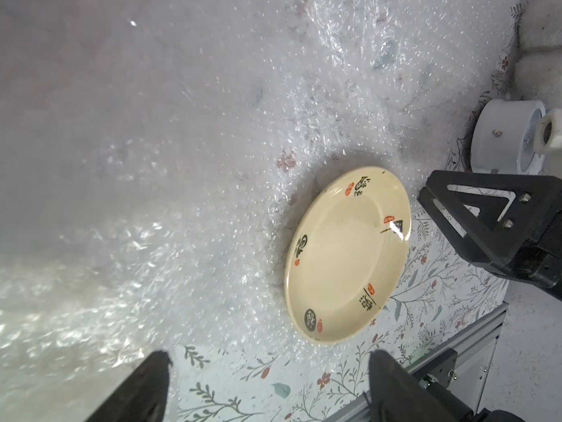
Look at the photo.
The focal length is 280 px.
TCP correction for the small white alarm clock at (502, 139): Right 24.9 centimetres, up 1.5 centimetres
gripper advance to level with the small white alarm clock at (502, 139): 23.8 centimetres
